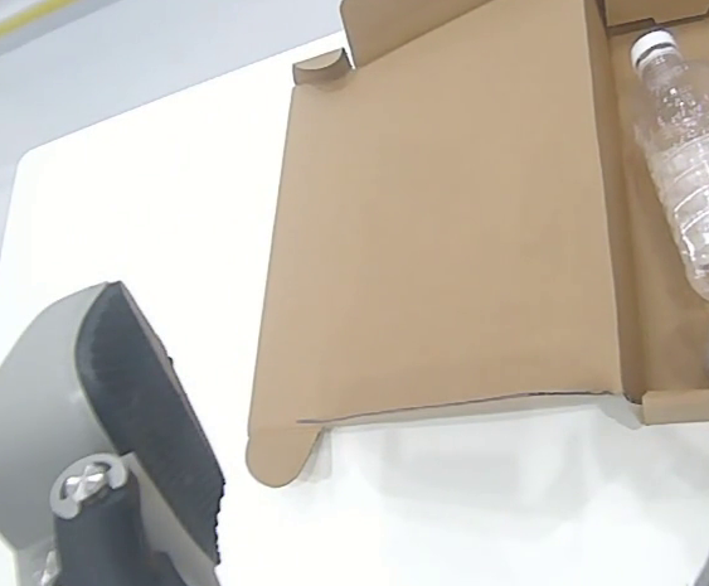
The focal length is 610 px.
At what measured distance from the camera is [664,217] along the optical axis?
1.214ft

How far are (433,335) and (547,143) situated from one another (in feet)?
0.458

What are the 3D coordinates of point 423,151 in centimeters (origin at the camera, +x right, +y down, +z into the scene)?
(4.9, -10.1, 43.0)

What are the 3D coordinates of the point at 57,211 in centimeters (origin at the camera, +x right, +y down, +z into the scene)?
(-29.5, -8.2, 64.3)

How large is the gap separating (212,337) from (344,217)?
14.4 cm

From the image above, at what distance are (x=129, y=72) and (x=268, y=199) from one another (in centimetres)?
187.2

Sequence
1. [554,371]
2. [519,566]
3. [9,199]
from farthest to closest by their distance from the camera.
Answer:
[9,199]
[519,566]
[554,371]

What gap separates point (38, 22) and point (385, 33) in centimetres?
257.3

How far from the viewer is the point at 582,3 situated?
37.7cm

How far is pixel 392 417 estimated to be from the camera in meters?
0.383

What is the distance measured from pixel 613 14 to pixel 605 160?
0.157 metres

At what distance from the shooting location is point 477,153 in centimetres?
39.7

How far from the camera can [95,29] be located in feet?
7.659

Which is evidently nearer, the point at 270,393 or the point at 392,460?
the point at 392,460

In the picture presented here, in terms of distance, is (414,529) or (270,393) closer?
(414,529)

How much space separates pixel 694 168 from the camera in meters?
0.319

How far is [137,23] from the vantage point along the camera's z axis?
2233 millimetres

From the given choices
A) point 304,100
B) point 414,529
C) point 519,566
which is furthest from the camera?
point 304,100

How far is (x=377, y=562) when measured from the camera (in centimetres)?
38.0

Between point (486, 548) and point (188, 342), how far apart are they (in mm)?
284

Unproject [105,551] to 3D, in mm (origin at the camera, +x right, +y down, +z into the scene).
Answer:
(-32, 33, 81)

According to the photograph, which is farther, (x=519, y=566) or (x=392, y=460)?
(x=392, y=460)

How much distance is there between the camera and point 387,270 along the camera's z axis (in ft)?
1.374
